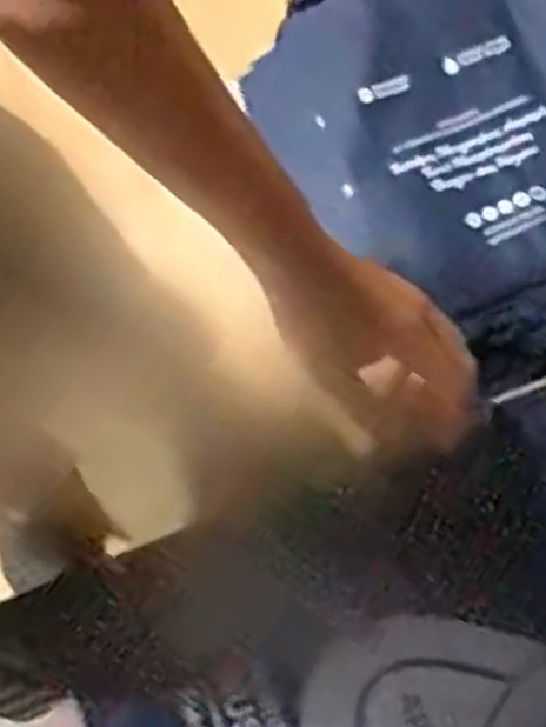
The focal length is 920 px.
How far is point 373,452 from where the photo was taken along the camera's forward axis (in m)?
0.649

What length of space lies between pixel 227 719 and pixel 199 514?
0.131m

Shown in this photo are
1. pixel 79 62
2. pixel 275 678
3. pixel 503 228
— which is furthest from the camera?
pixel 503 228

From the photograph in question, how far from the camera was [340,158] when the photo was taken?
995 mm

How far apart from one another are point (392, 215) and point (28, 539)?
0.515 metres

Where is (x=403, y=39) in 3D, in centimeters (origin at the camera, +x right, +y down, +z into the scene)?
(14.8, -37.0, 100.9)

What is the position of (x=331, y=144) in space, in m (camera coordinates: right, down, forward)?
(0.065, -0.245, 1.002)

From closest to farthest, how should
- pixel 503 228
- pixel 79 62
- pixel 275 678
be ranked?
pixel 79 62, pixel 275 678, pixel 503 228

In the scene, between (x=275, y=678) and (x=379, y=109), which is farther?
(x=379, y=109)

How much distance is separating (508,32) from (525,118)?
0.103 m

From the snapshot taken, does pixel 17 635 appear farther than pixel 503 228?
No

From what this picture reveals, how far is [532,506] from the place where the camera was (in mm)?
624

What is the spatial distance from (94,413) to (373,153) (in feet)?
1.583

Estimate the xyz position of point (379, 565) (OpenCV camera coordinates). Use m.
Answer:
(0.073, 0.135, 0.633)

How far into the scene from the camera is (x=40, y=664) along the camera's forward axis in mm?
650

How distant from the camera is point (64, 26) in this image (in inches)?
18.65

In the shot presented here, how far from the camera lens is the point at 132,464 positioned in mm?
660

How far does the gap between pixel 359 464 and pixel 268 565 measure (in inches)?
3.62

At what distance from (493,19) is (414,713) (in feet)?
2.433

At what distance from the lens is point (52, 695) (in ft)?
2.110

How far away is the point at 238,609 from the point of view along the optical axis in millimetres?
637

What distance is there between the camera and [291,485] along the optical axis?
65.3cm
